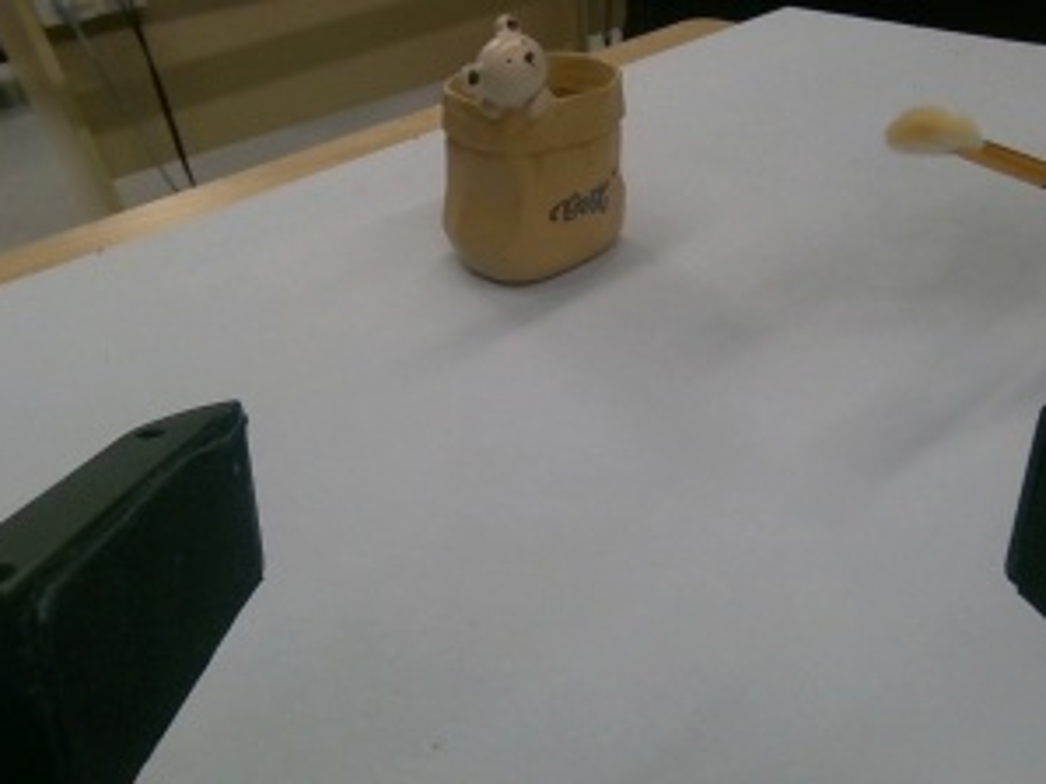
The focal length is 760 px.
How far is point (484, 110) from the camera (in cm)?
29.2
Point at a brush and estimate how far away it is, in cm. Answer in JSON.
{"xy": [967, 145], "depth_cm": 22.6}
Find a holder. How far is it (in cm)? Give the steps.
Pixel: (540, 166)
Edge pixels: (446, 148), (620, 148)
Size in pixels = 620 - 446 = 174 px
Actual size: about 7.5 cm
Distance = focal length * actual size / size in pixels = 760 * 7.5 / 174 = 32.8 cm
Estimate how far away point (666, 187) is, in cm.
41.0
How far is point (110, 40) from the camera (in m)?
1.315
